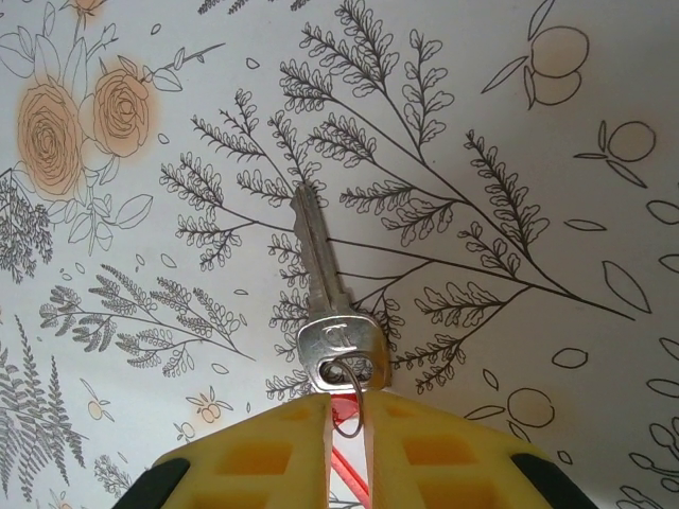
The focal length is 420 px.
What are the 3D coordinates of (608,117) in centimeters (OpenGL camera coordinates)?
(4.7, 2.4, -7.2)

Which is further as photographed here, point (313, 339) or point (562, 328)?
point (313, 339)

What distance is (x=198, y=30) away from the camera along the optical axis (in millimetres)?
109

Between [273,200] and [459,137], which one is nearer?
[459,137]

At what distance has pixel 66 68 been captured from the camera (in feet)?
0.447

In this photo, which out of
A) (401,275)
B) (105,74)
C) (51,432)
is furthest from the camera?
(51,432)

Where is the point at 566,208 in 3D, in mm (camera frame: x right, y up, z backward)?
(42, 9, -77)

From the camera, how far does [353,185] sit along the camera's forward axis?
0.096m

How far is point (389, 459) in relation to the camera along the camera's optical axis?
63 mm

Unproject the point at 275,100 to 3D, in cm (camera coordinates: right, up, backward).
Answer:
(-1.7, 3.8, -10.2)

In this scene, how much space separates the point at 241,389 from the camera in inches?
4.86

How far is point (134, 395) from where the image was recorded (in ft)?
0.488

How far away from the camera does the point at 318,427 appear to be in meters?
0.073

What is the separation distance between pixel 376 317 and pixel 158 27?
10.0 centimetres

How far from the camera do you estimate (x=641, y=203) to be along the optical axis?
0.235ft

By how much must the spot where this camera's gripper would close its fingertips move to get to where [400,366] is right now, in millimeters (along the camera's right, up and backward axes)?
(13, 9, -5)

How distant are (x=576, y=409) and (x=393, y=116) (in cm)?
7.1

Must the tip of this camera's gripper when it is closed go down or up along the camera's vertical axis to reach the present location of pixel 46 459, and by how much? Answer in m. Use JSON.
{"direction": "down", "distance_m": 0.059}

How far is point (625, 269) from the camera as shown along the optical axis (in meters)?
0.074

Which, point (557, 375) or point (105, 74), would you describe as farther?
point (105, 74)

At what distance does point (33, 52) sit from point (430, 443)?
17.5cm

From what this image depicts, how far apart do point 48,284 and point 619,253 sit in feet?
0.622

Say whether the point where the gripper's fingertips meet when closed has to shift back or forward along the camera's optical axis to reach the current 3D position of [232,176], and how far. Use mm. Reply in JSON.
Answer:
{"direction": "forward", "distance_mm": 18}

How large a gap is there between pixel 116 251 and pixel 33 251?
53mm

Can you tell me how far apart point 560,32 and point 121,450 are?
19.0cm

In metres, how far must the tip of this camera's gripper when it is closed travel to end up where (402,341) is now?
0.020

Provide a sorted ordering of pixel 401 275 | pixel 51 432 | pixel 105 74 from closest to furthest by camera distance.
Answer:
pixel 401 275 < pixel 105 74 < pixel 51 432
